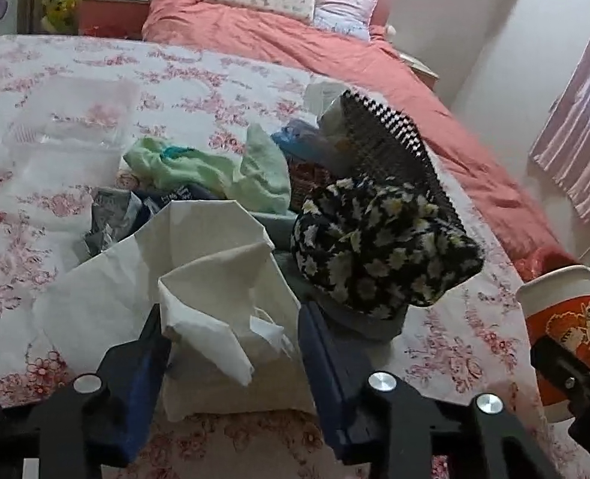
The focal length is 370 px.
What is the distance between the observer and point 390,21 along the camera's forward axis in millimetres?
2304

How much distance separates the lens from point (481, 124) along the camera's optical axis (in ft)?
9.024

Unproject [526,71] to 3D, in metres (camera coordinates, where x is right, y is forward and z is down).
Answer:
(1.871, 2.264, -1.250)

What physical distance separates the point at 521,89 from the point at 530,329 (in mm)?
2994

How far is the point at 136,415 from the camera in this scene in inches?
2.77

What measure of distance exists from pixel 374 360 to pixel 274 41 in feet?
5.073

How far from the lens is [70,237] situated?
161 millimetres

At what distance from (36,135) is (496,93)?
3214 millimetres

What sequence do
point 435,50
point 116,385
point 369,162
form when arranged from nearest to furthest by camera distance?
point 116,385, point 369,162, point 435,50

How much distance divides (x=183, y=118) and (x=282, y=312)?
0.698ft

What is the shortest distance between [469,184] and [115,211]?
1.082 meters

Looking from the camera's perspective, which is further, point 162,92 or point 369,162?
point 162,92

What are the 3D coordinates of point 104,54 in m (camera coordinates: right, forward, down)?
(-0.198, 0.320, -0.199)

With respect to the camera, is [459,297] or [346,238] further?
[459,297]

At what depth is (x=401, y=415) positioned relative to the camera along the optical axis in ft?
0.227

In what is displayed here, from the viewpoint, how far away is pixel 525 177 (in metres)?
2.376

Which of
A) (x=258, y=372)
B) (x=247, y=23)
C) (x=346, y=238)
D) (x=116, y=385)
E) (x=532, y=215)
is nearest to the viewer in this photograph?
(x=116, y=385)

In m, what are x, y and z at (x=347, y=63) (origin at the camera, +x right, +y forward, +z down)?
(0.265, 1.565, -0.802)

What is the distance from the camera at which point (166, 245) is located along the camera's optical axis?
0.123 metres

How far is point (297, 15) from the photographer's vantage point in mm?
1847

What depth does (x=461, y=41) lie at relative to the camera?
2.529 meters

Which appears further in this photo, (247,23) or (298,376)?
(247,23)

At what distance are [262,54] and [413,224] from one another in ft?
4.264
